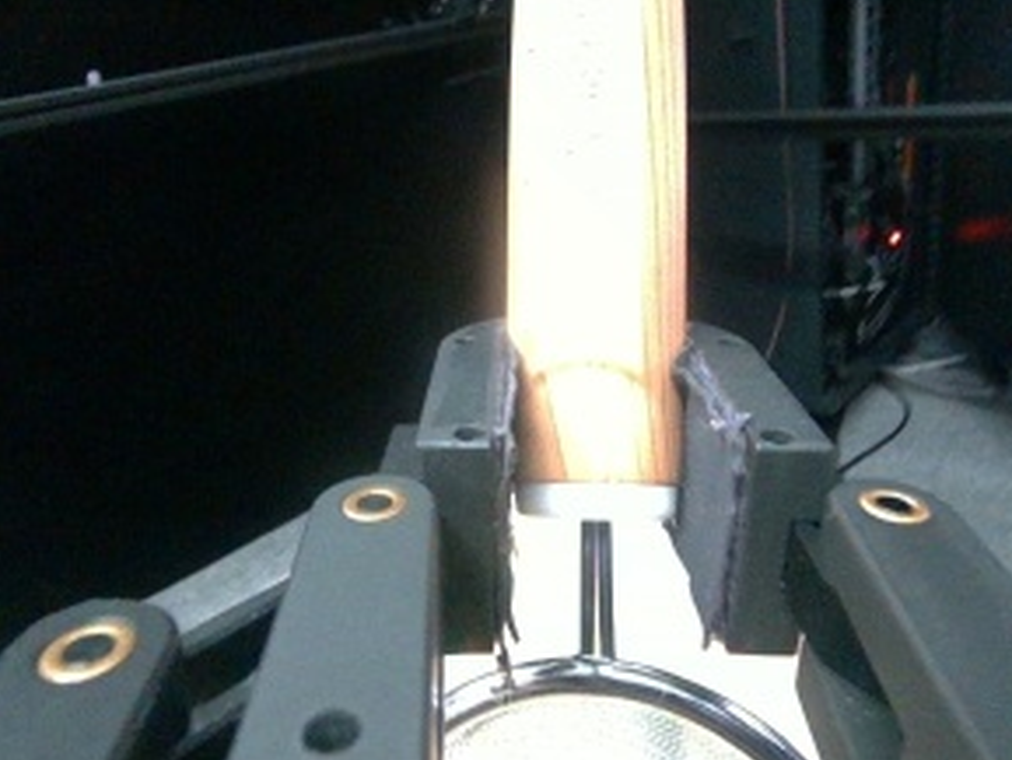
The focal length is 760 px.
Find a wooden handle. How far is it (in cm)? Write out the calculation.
Position in the image: (600, 5)
Edge pixels: (509, 208), (681, 208)
Apparent size = 681 − 509 = 172 px
Actual size ≈ 2.5 cm
Distance = focal length × actual size / apparent size = 760 × 2.5 / 172 = 11.0 cm
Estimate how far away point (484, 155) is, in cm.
132.7
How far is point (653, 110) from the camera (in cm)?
10.9
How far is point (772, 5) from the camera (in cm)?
127.4
